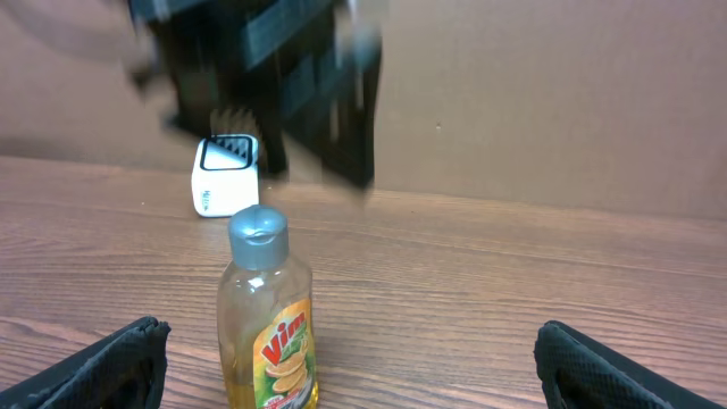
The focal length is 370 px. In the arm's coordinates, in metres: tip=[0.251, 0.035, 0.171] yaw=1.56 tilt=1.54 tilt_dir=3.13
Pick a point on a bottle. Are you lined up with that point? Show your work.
Bottle: at (264, 293)
Going straight down, the gripper lands: below the image
Error right in the image: about -0.050 m
Error up in the image: about 0.085 m
Image right, in the arm's axes = (cos(yaw), sin(yaw)) = (cos(1.56), sin(1.56)) = (0.011, 1.000)
Image up, in the arm's axes = (-sin(yaw), cos(yaw)) = (-1.000, 0.011)
Move = error right * image right + error up * image up = -0.050 * (0.011, 1.000) + 0.085 * (-1.000, 0.011) = (-0.086, -0.049) m
Target = tip + move = (0.251, 0.035) + (-0.086, -0.049) = (0.165, -0.014) m
Distance to move = sqrt((-0.086)^2 + (-0.049)^2) = 0.099 m
Lined up (within 0.02 m)? 0.099 >= 0.02, so no
